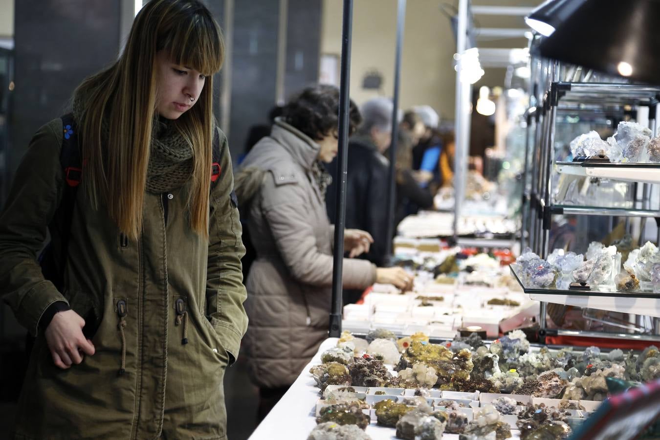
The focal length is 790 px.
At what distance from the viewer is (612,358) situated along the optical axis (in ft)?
6.97

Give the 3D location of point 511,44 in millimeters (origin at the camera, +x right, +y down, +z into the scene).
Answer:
(3862, -3748, 16781)

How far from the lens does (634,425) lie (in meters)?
0.99

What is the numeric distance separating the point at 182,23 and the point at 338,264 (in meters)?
0.95

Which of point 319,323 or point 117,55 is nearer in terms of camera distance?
point 117,55

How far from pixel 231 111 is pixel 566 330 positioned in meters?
8.30

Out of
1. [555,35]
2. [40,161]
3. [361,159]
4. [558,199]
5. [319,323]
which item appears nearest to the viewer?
[555,35]

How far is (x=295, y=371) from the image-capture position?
320cm

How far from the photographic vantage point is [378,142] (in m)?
5.20

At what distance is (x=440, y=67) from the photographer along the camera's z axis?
15.9 meters

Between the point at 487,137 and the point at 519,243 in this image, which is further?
the point at 487,137

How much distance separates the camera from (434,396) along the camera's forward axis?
1.86m

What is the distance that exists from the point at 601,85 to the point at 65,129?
1.55 metres

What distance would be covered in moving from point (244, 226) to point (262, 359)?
2.49ft

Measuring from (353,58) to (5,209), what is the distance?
13907 millimetres

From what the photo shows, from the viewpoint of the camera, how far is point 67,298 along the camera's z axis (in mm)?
1729

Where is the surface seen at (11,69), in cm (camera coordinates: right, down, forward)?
(-214, -102, 530)

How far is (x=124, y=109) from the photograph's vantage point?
1744mm

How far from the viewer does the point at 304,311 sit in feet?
10.6

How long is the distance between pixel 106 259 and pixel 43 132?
307 mm

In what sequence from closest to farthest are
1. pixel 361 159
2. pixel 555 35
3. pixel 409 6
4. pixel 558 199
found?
pixel 555 35 → pixel 558 199 → pixel 361 159 → pixel 409 6

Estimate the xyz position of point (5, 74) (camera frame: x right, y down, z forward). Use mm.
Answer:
(-2188, -981, 5309)

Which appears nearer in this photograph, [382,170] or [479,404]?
[479,404]
